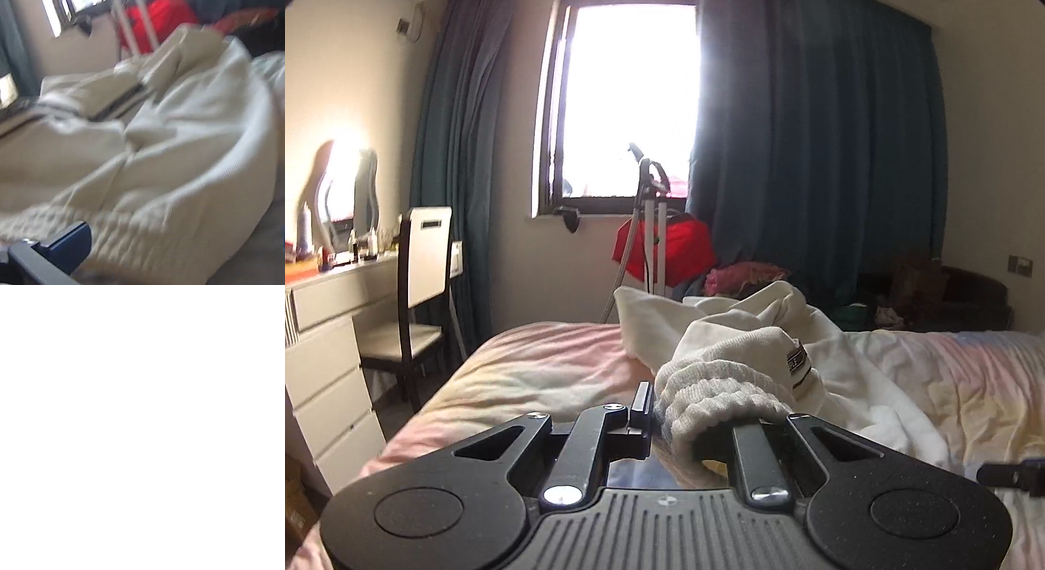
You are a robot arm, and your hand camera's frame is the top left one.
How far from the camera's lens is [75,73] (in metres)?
1.924

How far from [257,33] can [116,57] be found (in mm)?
967

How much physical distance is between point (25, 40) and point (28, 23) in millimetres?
122

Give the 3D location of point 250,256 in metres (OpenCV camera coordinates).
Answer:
(0.088, 0.095, 0.229)

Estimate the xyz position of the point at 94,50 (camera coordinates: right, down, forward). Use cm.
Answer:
(-31.1, -56.9, 183.0)

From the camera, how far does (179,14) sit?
1.308 m

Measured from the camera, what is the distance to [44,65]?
1961 mm

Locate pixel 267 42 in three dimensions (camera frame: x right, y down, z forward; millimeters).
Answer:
(456, -380, 1030)

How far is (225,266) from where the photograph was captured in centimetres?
23.1

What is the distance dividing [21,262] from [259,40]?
1153 mm

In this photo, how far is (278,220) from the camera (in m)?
0.248

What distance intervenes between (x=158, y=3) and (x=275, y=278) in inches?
52.33

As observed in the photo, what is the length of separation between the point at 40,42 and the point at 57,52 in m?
0.149

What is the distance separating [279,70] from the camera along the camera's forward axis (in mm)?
568

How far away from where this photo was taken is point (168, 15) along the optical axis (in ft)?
4.308

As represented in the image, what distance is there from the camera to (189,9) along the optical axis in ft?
4.246

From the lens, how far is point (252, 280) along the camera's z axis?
0.212m

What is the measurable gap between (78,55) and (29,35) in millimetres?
401
